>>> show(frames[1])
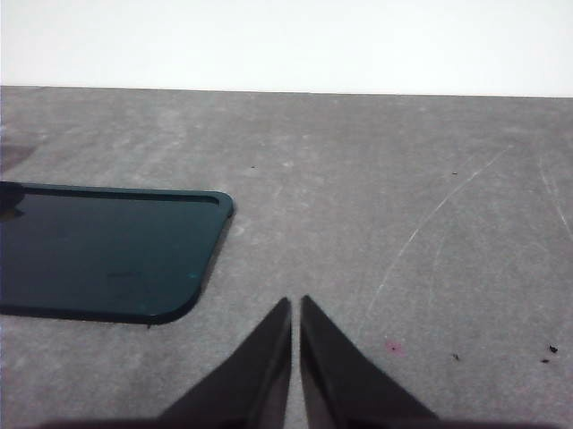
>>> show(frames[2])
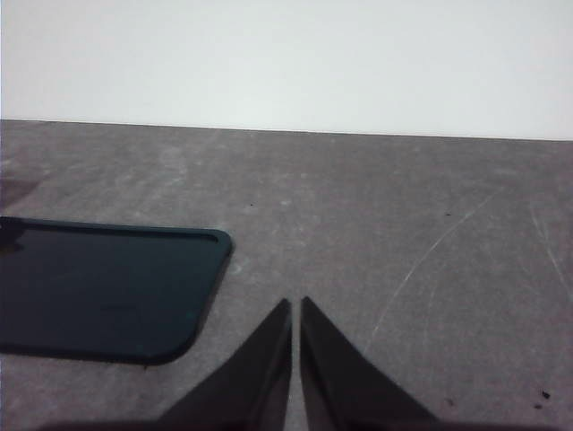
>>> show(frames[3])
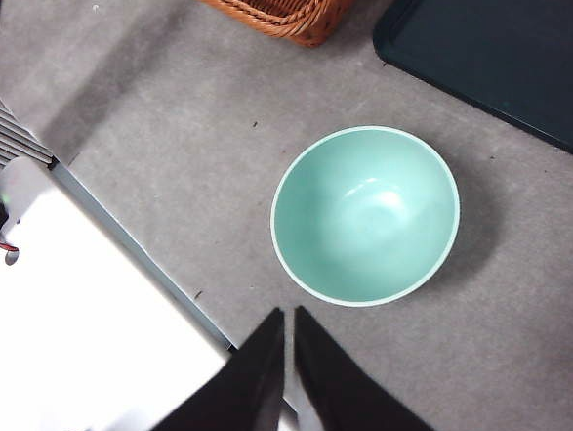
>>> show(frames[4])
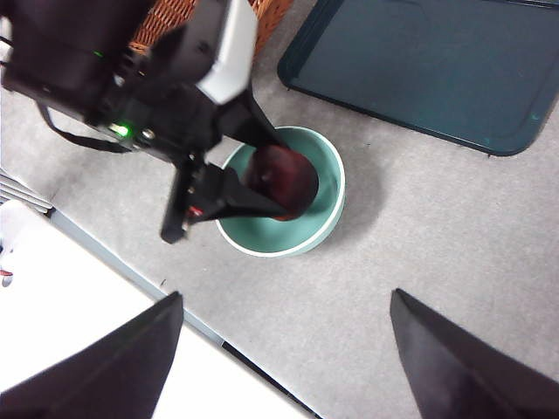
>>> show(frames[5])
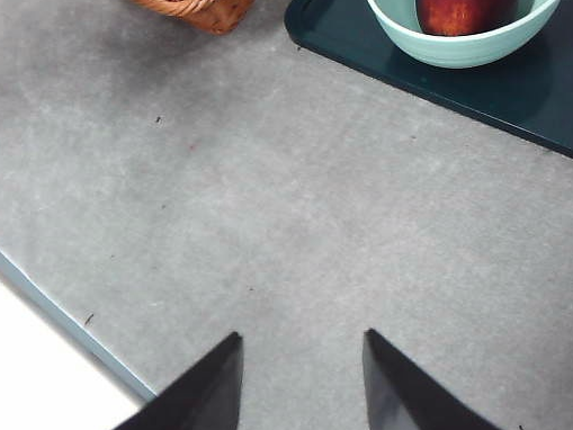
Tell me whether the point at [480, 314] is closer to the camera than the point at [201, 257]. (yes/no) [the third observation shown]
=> Yes.
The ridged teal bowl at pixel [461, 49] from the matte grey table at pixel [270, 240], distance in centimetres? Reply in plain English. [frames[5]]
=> The segment joining the ridged teal bowl at pixel [461, 49] and the matte grey table at pixel [270, 240] has a length of 16.0 cm.
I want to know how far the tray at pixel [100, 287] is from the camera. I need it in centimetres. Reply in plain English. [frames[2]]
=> The range from the camera to the tray at pixel [100, 287] is 33.4 cm.
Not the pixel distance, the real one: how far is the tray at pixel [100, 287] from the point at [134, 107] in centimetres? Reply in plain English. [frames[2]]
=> The distance of the tray at pixel [100, 287] from the point at [134, 107] is about 47.9 cm.
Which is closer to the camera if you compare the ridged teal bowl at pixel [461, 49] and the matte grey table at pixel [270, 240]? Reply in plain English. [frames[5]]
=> Looking at the ridged teal bowl at pixel [461, 49] and the matte grey table at pixel [270, 240], what sits nearer the lens is the ridged teal bowl.
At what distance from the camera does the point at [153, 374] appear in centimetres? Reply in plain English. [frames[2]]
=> The depth of the point at [153, 374] is 26.3 cm.
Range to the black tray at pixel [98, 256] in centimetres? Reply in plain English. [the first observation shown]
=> Along the camera's viewing axis, the black tray at pixel [98, 256] is 32.3 cm out.
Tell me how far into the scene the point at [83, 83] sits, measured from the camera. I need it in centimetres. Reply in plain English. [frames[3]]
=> The point at [83, 83] has a depth from the camera of 50.3 cm.
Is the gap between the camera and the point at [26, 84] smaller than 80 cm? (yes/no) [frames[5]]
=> Yes.
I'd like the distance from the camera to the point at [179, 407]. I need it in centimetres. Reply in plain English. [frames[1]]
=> The point at [179, 407] appears at a camera distance of 7.0 cm.
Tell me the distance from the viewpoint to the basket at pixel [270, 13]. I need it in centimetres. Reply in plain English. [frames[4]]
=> The basket at pixel [270, 13] has a depth from the camera of 44.1 cm.
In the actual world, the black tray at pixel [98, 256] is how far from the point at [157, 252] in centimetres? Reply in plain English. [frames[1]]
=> In the real scene, the black tray at pixel [98, 256] and the point at [157, 252] are separated by 4.6 cm, point to point.
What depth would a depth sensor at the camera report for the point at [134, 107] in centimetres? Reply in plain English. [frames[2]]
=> Relative to the camera, the point at [134, 107] sits at a depth of 72.2 cm.
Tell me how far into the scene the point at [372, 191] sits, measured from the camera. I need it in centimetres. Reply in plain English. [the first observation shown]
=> The depth at the point at [372, 191] is 41.4 cm.
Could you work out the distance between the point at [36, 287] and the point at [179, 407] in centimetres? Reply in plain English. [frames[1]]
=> From the point at [36, 287] to the point at [179, 407] it is 27.7 cm.
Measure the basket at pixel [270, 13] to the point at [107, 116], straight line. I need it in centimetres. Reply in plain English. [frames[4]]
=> The segment joining the basket at pixel [270, 13] and the point at [107, 116] has a length of 28.8 cm.
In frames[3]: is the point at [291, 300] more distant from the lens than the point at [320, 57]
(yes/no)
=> No.
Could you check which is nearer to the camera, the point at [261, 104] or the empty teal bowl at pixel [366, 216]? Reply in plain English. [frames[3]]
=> Of the point at [261, 104] and the empty teal bowl at pixel [366, 216], the lower depth value goes to the empty teal bowl at pixel [366, 216].
